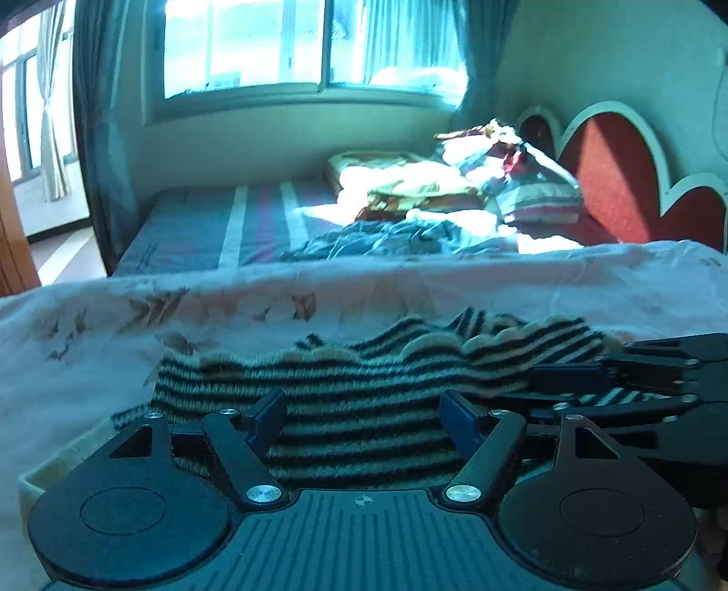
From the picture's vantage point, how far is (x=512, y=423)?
0.09 m

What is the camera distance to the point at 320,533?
5.1 cm

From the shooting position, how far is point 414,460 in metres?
0.15

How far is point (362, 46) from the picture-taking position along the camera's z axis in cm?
138.6

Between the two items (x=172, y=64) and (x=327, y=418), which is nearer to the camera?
(x=327, y=418)

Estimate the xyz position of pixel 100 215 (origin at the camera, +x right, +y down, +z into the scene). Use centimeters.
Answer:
(-125.2, -47.2, 119.6)

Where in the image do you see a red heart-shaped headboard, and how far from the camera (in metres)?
(610, 177), 1.142 metres

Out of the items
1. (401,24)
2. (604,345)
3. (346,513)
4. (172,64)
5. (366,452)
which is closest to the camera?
(346,513)

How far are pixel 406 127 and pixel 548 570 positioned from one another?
1.85 metres

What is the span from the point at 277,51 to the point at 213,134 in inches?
22.10

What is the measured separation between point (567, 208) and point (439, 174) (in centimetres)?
54.3

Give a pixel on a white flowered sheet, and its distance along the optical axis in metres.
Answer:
(136,313), 0.229 metres

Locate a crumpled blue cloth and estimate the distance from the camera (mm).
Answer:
(377,239), 839 mm

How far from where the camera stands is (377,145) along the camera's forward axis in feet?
5.18

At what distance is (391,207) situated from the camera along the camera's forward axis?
42.65 inches

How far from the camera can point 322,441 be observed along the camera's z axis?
0.16 m

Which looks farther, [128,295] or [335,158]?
[335,158]

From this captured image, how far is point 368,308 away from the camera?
10.18 inches

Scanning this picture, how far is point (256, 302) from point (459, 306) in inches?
6.29

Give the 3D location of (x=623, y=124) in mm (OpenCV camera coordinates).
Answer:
(1130, -832, 975)

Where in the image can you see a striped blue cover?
(237, 223)
